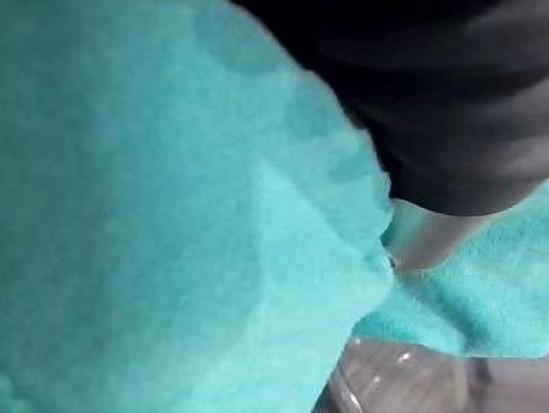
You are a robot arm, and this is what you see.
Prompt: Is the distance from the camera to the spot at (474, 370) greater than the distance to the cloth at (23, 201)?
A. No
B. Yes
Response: B

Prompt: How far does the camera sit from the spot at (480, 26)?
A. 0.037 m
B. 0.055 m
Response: B

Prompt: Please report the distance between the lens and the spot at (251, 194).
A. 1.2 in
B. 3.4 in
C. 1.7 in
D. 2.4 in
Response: D

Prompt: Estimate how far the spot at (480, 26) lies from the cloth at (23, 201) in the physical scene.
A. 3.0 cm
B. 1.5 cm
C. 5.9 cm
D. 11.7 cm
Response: C

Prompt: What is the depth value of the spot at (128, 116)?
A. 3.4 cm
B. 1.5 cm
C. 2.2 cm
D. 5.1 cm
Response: D

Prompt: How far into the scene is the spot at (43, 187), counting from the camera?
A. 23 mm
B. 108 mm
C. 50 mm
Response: C

